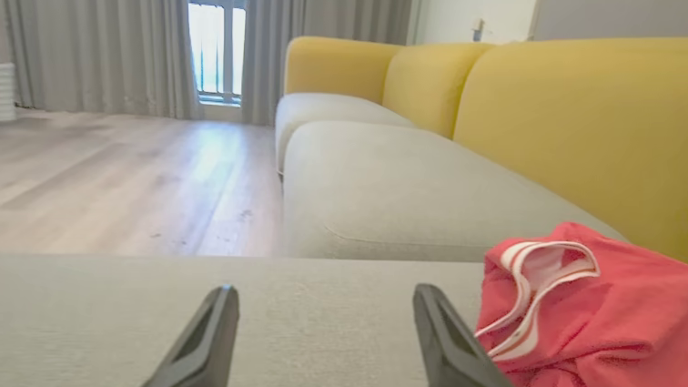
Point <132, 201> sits 66 inches from the camera.
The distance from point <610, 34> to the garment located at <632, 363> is 59 inches.
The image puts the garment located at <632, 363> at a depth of 10 inches.
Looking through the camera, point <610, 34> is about 57 inches away.
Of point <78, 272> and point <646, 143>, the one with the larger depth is point <646, 143>.
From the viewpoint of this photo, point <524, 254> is 11 inches away.
